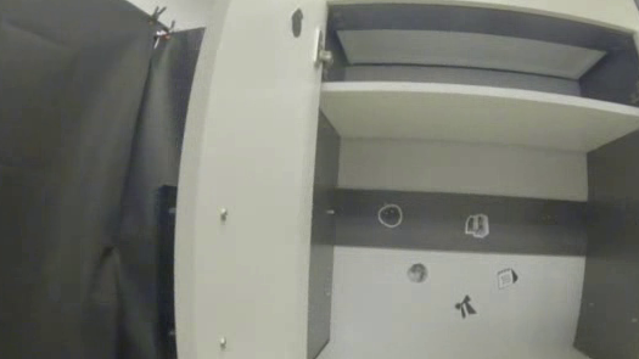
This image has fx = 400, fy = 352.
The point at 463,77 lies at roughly 741 mm from the camera.
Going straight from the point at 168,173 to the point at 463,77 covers 689 mm.
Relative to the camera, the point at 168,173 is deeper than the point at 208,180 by 612 mm.
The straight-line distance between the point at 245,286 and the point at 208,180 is 110 mm.
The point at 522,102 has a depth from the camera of 492 mm.
